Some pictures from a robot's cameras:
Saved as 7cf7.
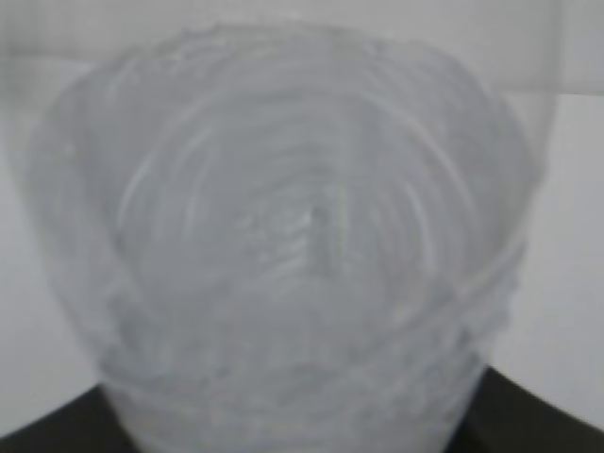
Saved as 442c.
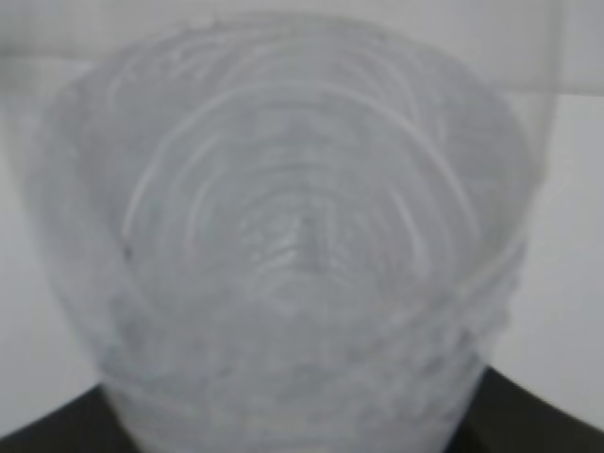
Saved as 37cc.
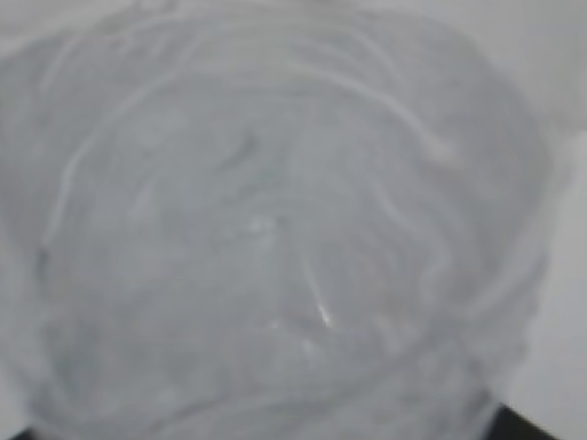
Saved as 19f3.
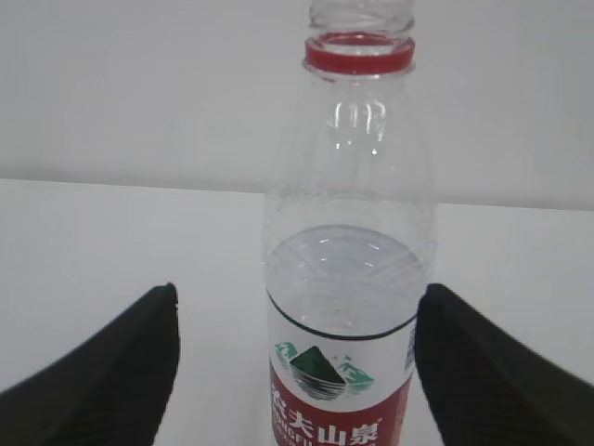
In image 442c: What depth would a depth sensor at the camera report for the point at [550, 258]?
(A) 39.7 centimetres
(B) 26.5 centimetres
B
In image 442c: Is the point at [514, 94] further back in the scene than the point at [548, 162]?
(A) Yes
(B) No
A
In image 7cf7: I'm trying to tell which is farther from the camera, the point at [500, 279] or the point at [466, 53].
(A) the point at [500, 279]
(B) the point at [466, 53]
B
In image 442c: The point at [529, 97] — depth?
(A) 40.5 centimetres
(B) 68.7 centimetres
A
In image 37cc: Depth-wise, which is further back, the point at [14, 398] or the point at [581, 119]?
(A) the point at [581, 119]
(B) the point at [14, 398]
A
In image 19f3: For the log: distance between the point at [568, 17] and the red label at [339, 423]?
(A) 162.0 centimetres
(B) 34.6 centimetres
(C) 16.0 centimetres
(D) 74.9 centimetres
B
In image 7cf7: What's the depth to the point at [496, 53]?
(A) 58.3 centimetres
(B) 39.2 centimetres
B
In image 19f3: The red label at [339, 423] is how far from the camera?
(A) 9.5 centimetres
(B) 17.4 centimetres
B
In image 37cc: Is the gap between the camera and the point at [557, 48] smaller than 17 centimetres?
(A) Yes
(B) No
B
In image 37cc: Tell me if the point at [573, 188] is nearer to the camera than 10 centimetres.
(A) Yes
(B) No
B
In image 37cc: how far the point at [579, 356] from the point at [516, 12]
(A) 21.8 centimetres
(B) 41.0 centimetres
A
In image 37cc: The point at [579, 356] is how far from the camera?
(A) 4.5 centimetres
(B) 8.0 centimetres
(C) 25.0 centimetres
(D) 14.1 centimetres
C
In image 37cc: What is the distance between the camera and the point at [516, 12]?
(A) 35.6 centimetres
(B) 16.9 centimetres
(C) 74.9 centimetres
A
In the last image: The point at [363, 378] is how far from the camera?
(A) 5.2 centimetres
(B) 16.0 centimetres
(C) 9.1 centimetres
B
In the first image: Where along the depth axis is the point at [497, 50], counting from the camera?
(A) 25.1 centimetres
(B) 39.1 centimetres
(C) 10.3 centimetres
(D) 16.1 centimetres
B
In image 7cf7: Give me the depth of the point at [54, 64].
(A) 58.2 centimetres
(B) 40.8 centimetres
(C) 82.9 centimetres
B
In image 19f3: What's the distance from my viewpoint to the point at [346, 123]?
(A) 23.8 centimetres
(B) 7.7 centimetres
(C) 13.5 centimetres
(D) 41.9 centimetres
D
